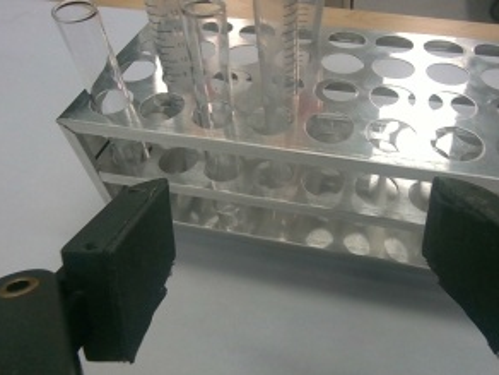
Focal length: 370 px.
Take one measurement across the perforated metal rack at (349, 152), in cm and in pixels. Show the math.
True span ≈ 11.1 cm
Edges: (341, 251), (360, 30)
Span in the image = √((360 - 341)² + (251 - 30)²) = 222 px
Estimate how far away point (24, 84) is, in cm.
30.3
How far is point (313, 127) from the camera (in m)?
0.144
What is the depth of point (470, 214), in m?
0.085
